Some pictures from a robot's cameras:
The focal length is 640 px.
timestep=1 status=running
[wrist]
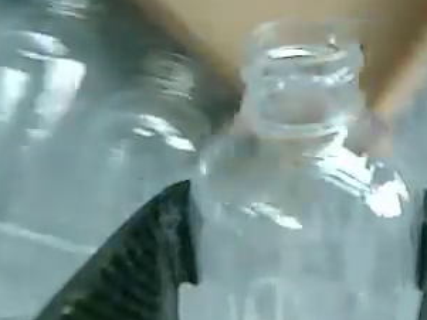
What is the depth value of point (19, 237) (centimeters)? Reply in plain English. The z-distance from the camera to point (19, 237) is 24.0 centimeters.
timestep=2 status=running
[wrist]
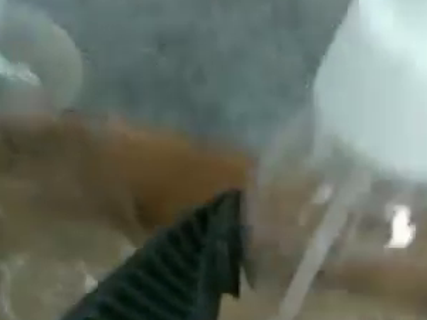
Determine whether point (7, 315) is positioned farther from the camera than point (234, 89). Nope
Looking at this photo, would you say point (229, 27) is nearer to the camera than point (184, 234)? Nope
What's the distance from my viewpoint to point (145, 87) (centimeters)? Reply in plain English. Point (145, 87) lies at roughly 22.9 centimeters from the camera.
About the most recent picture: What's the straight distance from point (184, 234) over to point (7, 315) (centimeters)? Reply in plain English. Taking depth into account, point (184, 234) and point (7, 315) are 8.7 centimeters apart.
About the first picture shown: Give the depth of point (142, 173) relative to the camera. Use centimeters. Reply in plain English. From the lens, point (142, 173) is about 24.7 centimeters away.
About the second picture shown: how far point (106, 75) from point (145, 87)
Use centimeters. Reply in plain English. A straight line from point (106, 75) to point (145, 87) would be 1.5 centimeters long.
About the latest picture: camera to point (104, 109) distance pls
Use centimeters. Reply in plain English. Looking through the camera, point (104, 109) is about 22.5 centimeters away.
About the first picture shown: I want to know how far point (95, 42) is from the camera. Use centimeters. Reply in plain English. Point (95, 42) is at a depth of 24.7 centimeters.
